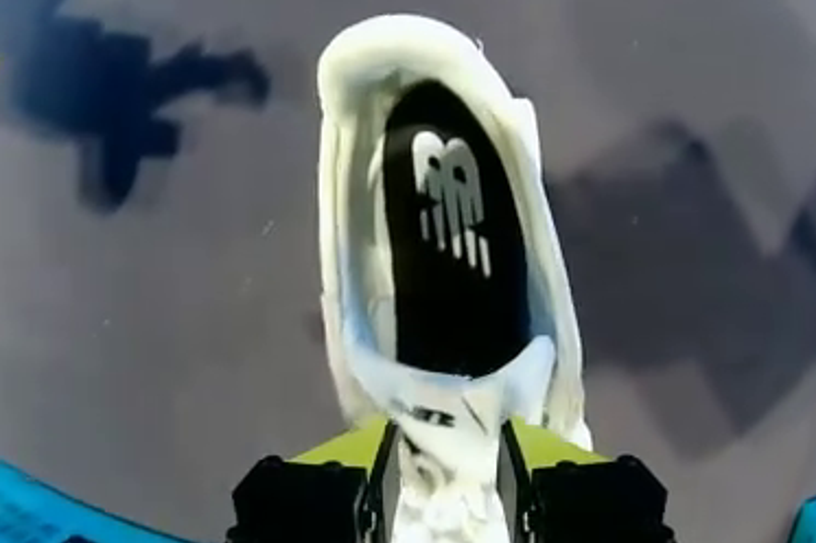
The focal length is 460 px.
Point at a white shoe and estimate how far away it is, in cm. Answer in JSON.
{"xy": [451, 340], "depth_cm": 19.3}
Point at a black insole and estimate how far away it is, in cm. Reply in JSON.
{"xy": [451, 215], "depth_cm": 18.8}
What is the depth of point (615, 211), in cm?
22.0
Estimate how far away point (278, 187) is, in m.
0.235
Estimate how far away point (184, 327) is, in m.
0.244
